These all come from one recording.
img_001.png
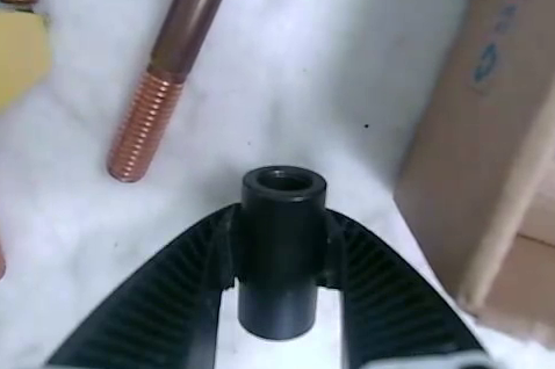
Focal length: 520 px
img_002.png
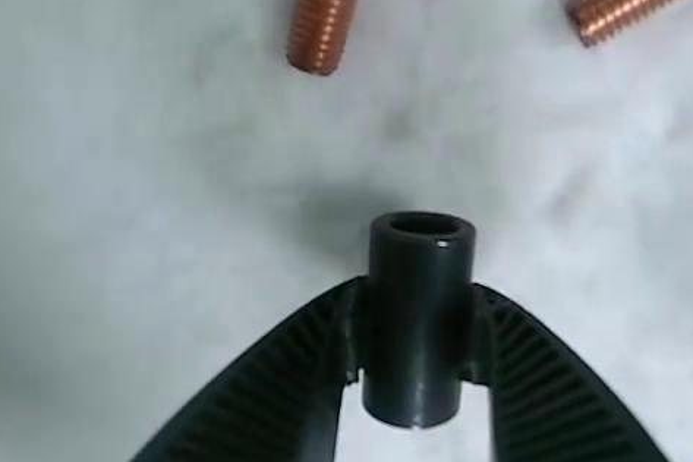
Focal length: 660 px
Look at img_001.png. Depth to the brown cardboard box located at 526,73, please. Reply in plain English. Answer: The estimated depth of the brown cardboard box located at 526,73 from the camera is 9 cm.
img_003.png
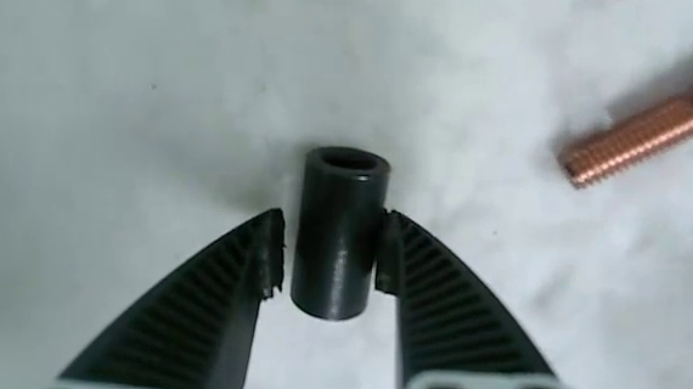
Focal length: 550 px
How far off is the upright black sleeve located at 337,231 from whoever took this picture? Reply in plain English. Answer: The photo places the upright black sleeve located at 337,231 at a depth of 12 cm.
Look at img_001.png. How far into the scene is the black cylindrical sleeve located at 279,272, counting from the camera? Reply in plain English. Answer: The black cylindrical sleeve located at 279,272 sits 12 cm from the camera.
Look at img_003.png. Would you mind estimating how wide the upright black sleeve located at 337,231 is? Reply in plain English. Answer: To fit around the upright black sleeve located at 337,231, the fingers should spread 2 cm.
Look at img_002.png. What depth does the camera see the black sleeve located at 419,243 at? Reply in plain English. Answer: The estimated depth of the black sleeve located at 419,243 from the camera is 11 cm.
